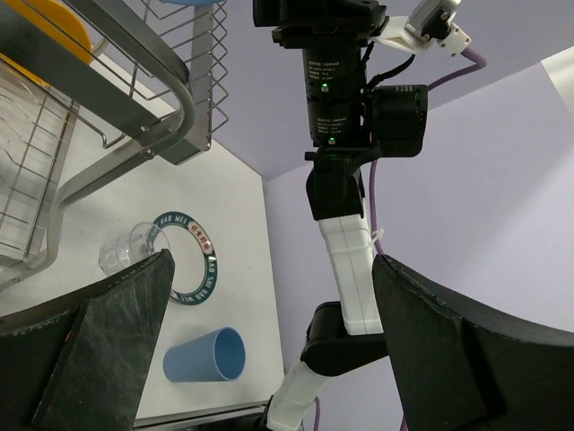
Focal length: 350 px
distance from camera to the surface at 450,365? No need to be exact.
Approximately 8 cm
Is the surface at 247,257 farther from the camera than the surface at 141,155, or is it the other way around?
The surface at 247,257
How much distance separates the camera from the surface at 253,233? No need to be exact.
Approximately 106 cm
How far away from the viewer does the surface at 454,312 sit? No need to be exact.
Approximately 8 cm
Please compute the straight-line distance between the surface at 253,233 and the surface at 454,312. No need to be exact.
Approximately 98 cm
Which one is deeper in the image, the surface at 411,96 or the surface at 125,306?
The surface at 411,96
